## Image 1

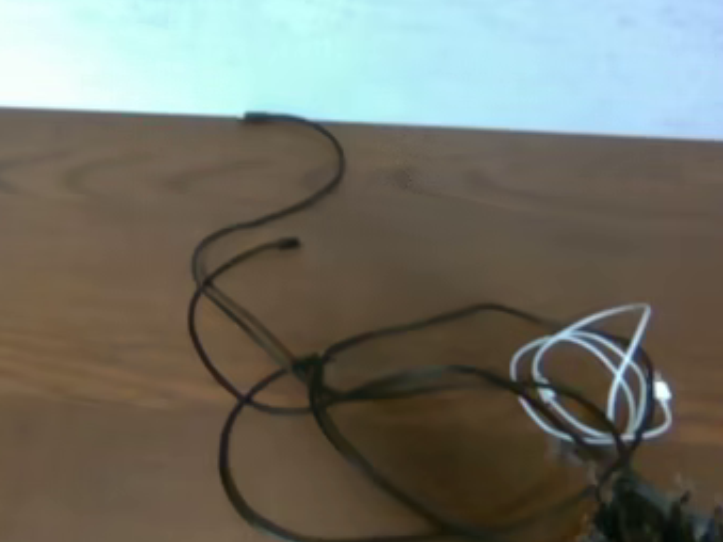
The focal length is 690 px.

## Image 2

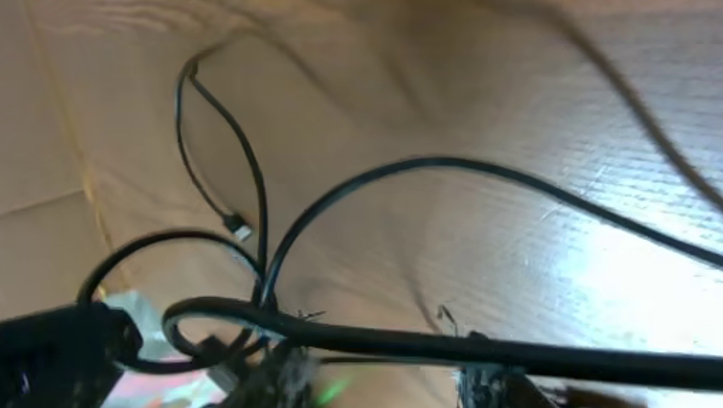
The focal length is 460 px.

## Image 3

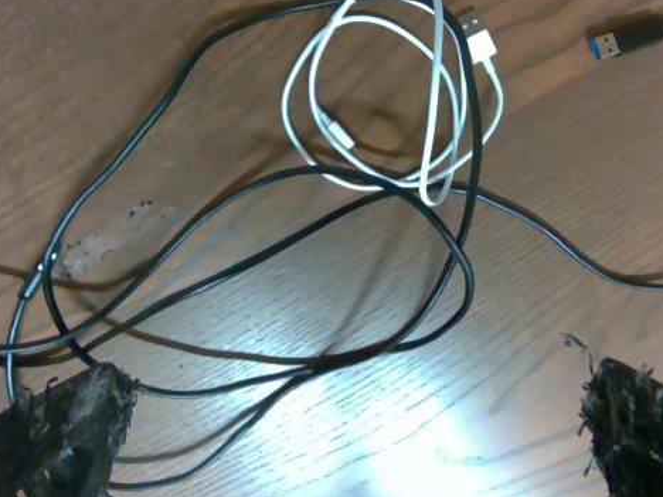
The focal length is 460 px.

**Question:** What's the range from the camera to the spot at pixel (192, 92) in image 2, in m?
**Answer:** 0.411

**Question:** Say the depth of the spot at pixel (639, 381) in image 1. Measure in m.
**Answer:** 0.602

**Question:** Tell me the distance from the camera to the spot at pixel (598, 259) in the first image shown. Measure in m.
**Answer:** 0.681

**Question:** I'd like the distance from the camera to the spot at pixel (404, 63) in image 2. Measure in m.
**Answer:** 0.235

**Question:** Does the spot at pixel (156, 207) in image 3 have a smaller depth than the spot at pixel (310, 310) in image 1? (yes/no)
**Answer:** Yes.

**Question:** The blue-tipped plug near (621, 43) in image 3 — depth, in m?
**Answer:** 0.247

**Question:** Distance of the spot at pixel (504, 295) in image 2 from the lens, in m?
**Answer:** 0.242

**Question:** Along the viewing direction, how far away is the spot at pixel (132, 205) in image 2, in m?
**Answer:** 0.670

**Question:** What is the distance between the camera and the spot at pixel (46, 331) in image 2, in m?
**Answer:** 0.130

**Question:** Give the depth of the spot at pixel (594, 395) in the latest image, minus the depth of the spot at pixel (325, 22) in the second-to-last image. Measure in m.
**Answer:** -0.174

